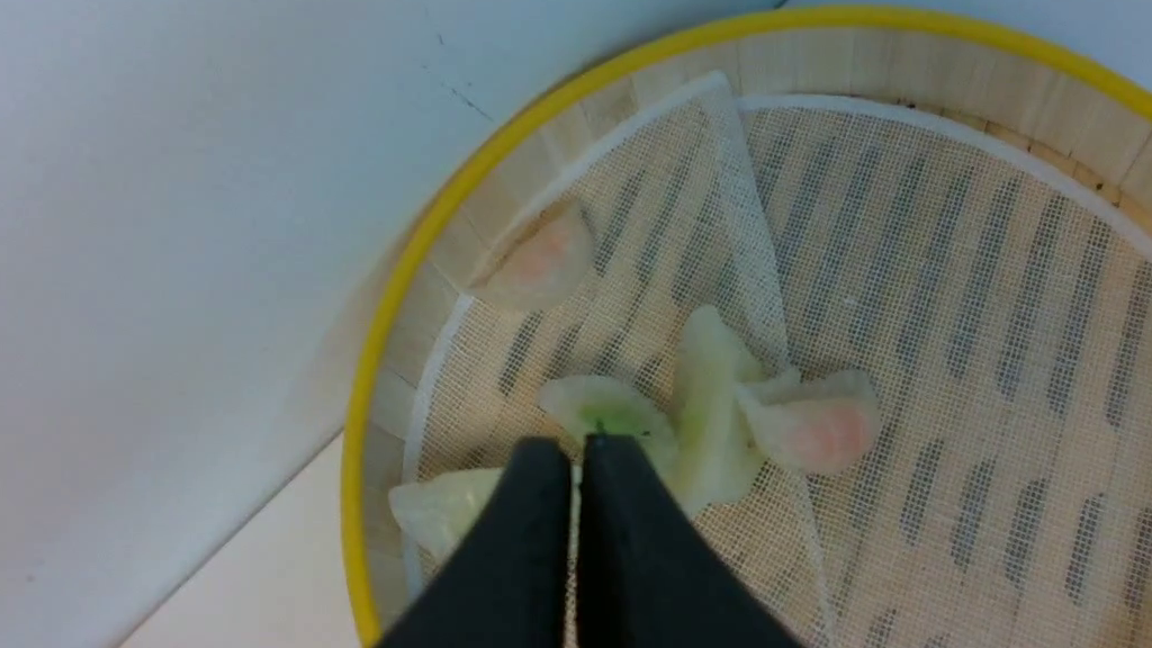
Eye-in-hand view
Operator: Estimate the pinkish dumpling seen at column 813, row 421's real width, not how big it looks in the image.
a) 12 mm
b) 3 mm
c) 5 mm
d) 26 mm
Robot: d) 26 mm
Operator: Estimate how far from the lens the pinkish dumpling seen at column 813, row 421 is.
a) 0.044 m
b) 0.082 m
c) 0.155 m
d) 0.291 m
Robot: d) 0.291 m
